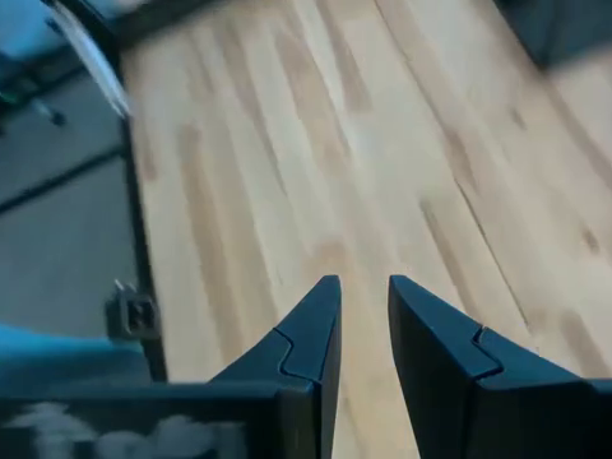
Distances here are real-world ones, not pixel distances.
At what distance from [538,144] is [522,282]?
0.140m

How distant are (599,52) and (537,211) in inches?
7.22

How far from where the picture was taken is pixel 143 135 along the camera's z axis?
58.8 cm

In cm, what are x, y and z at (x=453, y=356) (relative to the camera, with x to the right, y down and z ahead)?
(2.4, 2.0, 6.6)

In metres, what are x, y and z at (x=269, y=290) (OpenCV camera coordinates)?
(-0.038, 0.065, 0.449)

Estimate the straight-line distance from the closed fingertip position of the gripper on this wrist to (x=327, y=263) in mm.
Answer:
328

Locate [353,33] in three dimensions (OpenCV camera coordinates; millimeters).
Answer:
(61, -246, 515)

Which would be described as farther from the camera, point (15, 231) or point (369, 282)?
point (15, 231)

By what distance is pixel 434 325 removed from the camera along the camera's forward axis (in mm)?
76

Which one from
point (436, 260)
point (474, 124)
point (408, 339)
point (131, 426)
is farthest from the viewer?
point (474, 124)

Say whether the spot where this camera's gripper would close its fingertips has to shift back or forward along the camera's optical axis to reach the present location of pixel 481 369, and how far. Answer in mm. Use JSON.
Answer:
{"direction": "back", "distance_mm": 48}

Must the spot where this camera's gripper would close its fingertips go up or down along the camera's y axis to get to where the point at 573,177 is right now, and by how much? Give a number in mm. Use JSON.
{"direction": "up", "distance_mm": 66}

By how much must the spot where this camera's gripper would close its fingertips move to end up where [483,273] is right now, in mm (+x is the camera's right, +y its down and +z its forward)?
(148, 23, 269)

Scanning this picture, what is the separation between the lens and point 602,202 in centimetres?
35.9

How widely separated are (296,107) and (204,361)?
31.2cm

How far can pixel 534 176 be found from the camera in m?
0.387

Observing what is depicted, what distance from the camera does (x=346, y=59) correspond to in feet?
1.665

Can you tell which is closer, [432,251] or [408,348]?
[408,348]

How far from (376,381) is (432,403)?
328 millimetres

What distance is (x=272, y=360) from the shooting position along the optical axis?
0.064m

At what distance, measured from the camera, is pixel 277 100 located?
20.69 inches

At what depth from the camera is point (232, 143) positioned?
0.529 metres

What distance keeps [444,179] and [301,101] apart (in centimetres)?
20.4

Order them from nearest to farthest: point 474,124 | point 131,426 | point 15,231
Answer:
point 131,426 < point 474,124 < point 15,231

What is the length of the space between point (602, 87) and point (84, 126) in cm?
204.9

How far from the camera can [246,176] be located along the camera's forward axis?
505 millimetres

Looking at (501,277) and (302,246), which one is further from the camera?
(302,246)
